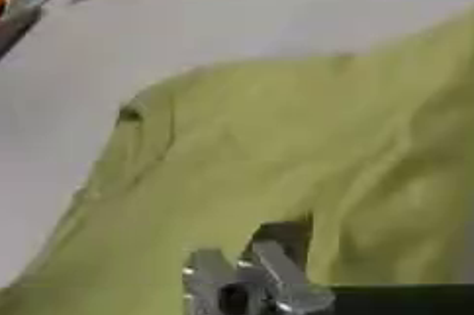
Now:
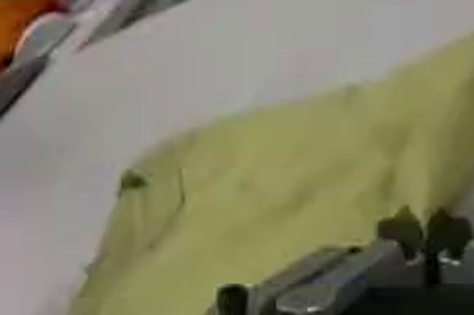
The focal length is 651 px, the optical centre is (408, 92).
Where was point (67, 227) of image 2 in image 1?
[60, 171]
